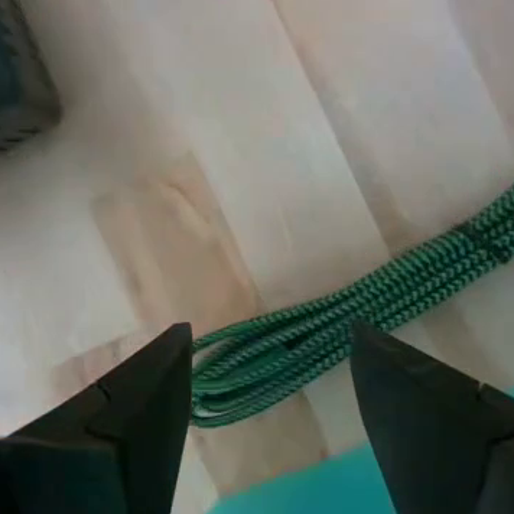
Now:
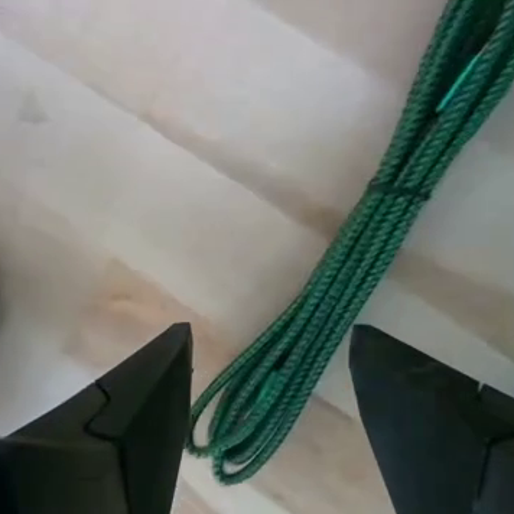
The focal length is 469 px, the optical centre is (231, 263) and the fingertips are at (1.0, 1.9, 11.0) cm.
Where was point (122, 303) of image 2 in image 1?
[173, 194]
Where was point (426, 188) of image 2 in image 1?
[508, 253]
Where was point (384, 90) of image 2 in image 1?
[513, 154]
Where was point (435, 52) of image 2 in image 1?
out of view
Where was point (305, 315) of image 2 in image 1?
[331, 315]
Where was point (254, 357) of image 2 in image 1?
[265, 327]
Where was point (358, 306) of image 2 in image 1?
[390, 327]
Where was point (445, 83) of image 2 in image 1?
out of view
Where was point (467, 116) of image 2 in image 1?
out of view
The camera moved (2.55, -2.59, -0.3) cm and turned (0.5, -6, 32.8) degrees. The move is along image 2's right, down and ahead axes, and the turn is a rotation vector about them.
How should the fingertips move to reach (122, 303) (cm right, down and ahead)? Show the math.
In image 1: (173, 194)
Lens distortion: small
Without the rotation = (173, 194) rotated by (-0.5, 6, -32.8) degrees = (193, 227)
Disparity in y = 227 − 303 = -76 px
Pixels from centre = 227 − 263 = -36 px
Depth = (focal length × move down − pixels from centre × move ahead) / disparity = (469 × (-2.59) − (-36) × (-0.3)) / (-76) = (-1214.71 − 10.8) / (-76) = -1225.51 / (-76) = 16.1 cm
Right of the camera = (x − centre x) × depth / focal length = (122 − 231) × 16.1 / 469 = -3.7 cm
Down from the camera = (y − centre y) × depth / focal length = (303 − 263) × 16.1 / 469 = 1.4 cm
Offset = (right, down, depth) − fingertips = (-3.7, 1.4, 16.1) − (1.0, 1.9, 11.0) = (-4.7, -0.5, 5.1) cm
Between the fingers? no
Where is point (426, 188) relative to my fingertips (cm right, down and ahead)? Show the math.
In image 1: (508, 253)
Lens distortion: small
Without the rotation = (508, 253) rotated by (-0.5, 6, -32.8) degrees = (522, 84)
Disparity in y = 84 − 188 = -104 px
Pixels from centre = 84 − 263 = -179 px
Depth = (focal length × move down − pixels from centre × move ahead) / disparity = (469 × (-2.59) − (-179) × (-0.3)) / (-104) = (-1214.71 − 53.7) / (-104) = -1268.41 / (-104) = 12.2 cm
Right of the camera = (x − centre x) × depth / focal length = (426 − 231) × 12.2 / 469 = 5.1 cm
Down from the camera = (y − centre y) × depth / focal length = (188 − 263) × 12.2 / 469 = -2.0 cm
Offset = (right, down, depth) − fingertips = (5.1, -2.0, 12.2) − (1.0, 1.9, 11.0) = (4.1, -3.9, 1.2) cm
Between the fingers? no
